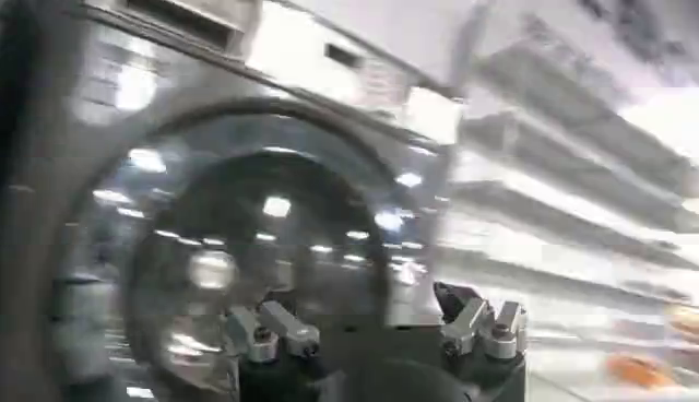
From the lens, the spot at pixel (446, 60) is about 1.84 m away.
From the camera, the spot at pixel (439, 20) is more distant than the spot at pixel (345, 134) by 1.22 m.
The distance from the camera to the spot at pixel (474, 103) is 1.86 m.
The spot at pixel (452, 204) sits 1.78 m from the camera.
The spot at pixel (368, 244) sits 0.64 m from the camera.
Along the camera's viewing axis, the spot at pixel (317, 153) is 0.58 m out.
The segment joining the spot at pixel (345, 134) and the spot at pixel (439, 20) has a length of 1.55 m.
